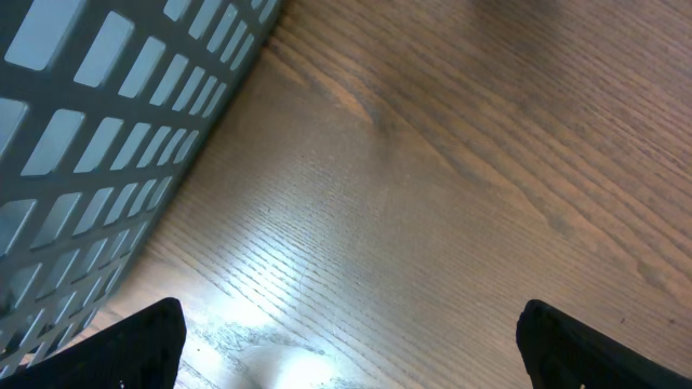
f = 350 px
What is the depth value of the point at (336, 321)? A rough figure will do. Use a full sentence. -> Measured from the camera, the point at (336, 321) is 29 centimetres away.
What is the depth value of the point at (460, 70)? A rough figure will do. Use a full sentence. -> Measured from the camera, the point at (460, 70) is 28 centimetres away.
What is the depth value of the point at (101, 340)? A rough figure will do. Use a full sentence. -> Measured from the camera, the point at (101, 340) is 7 centimetres away.
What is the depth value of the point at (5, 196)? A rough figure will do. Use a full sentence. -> Measured from the camera, the point at (5, 196) is 11 centimetres away.
